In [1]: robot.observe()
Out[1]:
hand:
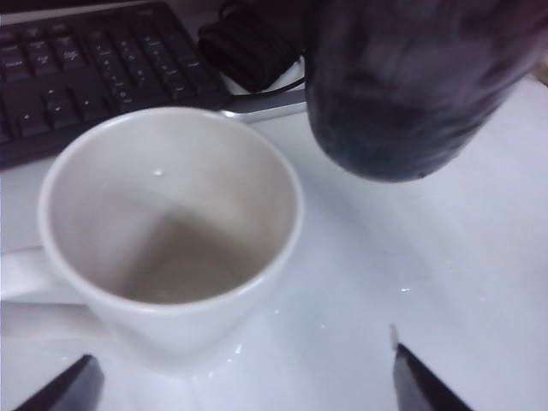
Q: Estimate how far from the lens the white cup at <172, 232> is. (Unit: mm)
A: 208mm
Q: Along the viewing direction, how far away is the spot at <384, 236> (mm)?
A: 287mm
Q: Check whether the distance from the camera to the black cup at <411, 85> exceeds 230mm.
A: no
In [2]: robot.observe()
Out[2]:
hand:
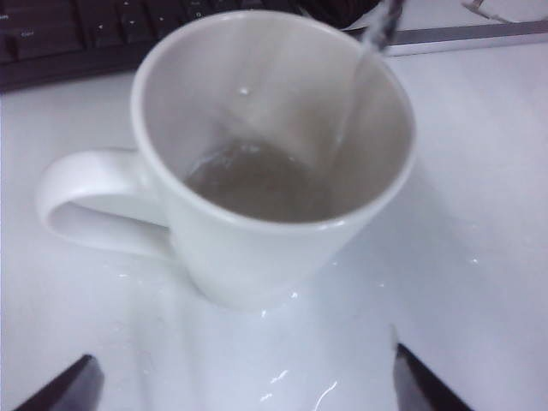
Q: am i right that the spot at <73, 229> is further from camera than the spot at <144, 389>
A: no
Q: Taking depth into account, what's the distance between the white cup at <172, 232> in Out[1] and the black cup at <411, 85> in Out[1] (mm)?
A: 145mm
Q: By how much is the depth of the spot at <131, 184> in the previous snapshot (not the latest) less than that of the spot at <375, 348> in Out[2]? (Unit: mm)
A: 43mm
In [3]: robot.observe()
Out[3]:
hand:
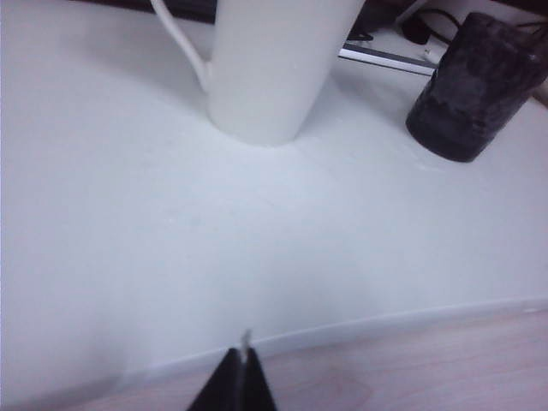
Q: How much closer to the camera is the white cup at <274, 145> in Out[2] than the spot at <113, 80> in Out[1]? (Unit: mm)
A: 103mm
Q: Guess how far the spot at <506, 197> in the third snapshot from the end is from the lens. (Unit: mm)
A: 331mm
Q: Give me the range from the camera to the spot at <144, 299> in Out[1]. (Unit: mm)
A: 227mm
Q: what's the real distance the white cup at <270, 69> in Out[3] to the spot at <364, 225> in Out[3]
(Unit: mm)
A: 110mm
